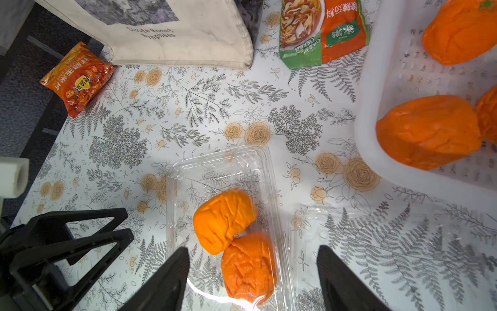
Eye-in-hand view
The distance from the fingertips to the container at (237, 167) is 18 cm.
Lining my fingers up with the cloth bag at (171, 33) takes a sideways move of 13 cm left.
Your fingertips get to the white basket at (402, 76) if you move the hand 19 cm right, 7 cm up and 18 cm forward.
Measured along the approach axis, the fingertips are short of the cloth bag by 28 cm.
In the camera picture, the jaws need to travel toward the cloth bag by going up.
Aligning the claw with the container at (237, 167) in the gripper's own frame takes 2 cm left and 4 cm down.
